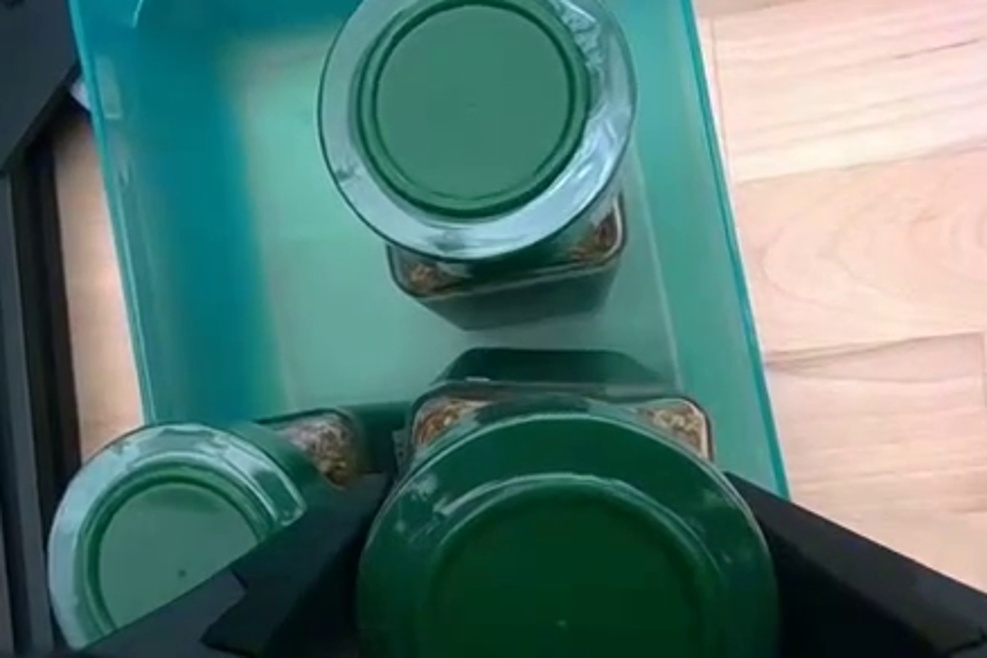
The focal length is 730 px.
What left/right and up/down correction puts the green-lidded jar at column 476, row 89 dead ahead of the jaws? Report lengths in centimeters. Just the number. Use signs: + is right and down. [-0.9, -6.0]
Determine if the end effector, advanced 2 cm along its pointing direction, would still be short of the green-lidded jar at column 476, row 89. No
